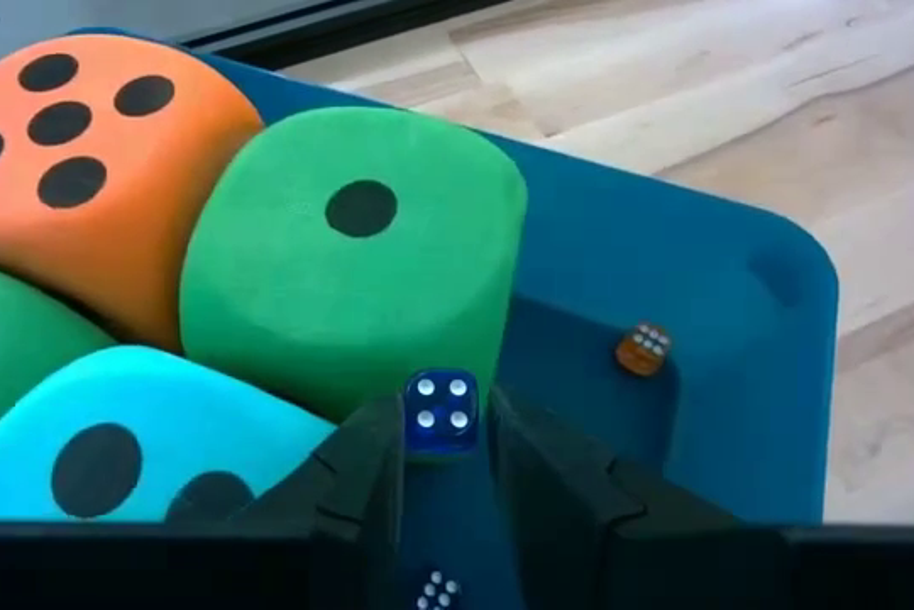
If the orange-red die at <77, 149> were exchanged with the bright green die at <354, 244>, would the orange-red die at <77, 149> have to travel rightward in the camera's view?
yes
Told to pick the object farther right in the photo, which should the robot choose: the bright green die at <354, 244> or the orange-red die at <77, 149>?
the bright green die
